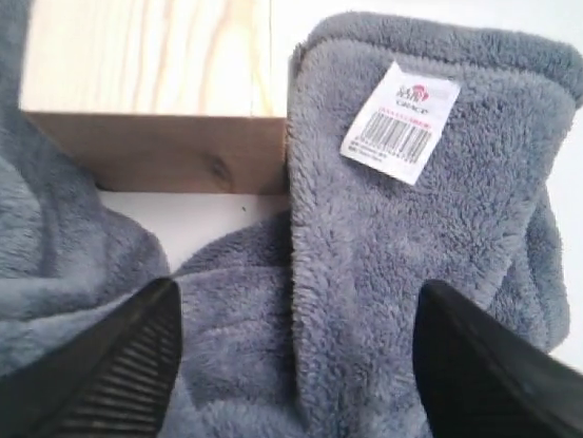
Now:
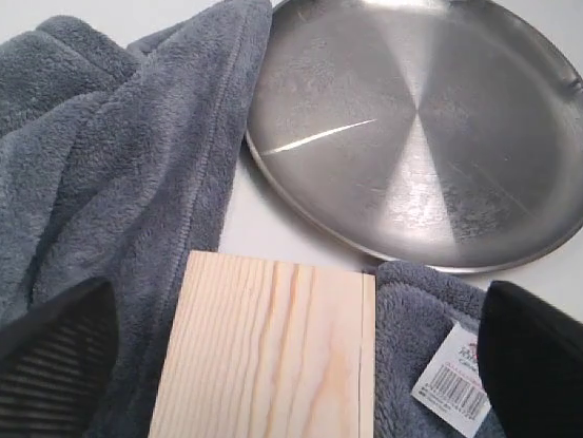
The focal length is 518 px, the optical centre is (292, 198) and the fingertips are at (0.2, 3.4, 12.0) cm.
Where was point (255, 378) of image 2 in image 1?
[146, 14]
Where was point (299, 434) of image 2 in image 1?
[200, 64]
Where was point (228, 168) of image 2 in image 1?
out of view
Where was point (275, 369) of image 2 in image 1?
[167, 2]
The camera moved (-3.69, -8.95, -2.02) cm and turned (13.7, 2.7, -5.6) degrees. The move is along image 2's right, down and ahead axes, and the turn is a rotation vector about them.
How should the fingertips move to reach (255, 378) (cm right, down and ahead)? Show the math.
In image 1: (146, 14)
Lens distortion: small
With the camera's turn undone = (146, 14) rotated by (-13.7, -2.7, 5.6) degrees = (140, 130)
Shift in y = 130 − 378 = -248 px
Pixels from centre = 130 − 198 = -68 px
Depth = (focal length × move down − pixels from centre × move ahead) ÷ shift = (518 × (-8.95) − (-68) × (-2.02)) ÷ (-248) = (-4636.1 − 137.36) ÷ (-248) = -4773.46 ÷ (-248) = 19.2 cm
Right of the camera = (x − centre x) × depth ÷ focal length = (255 − 292) × 19.2 ÷ 518 = -1.4 cm
Down from the camera = (y − centre y) × depth ÷ focal length = (378 − 198) × 19.2 ÷ 518 = 6.7 cm
From the fingertips = (right, down, depth) − fingertips = (-1.4, 6.7, 19.2) − (0.2, 3.4, 12.0) = (-1.6, 3.3, 7.2) cm
If I closed now, would that point be between the fingertips? no
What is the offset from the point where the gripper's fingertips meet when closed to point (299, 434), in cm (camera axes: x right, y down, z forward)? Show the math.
In image 1: (200, 64)
Lens distortion: small
With the camera's turn undone = (200, 64) rotated by (-13.7, -2.7, 5.6) degrees = (185, 181)
Shift in y = 181 − 434 = -253 px
Pixels from centre = 181 − 198 = -17 px
Depth = (focal length × move down − pixels from centre × move ahead) ÷ shift = (518 × (-8.95) − (-17) × (-2.02)) ÷ (-253) = (-4636.1 − 34.34) ÷ (-253) = -4670.44 ÷ (-253) = 18.5 cm
Right of the camera = (x − centre x) × depth ÷ focal length = (299 − 292) × 18.5 ÷ 518 = 0.2 cm
Down from the camera = (y − centre y) × depth ÷ focal length = (434 − 198) × 18.5 ÷ 518 = 8.4 cm
From the fingertips = (right, down, depth) − fingertips = (0.2, 8.4, 18.5) − (0.2, 3.4, 12.0) = (0.0, 5.0, 6.5) cm
If I closed now, would that point be between the fingertips? no
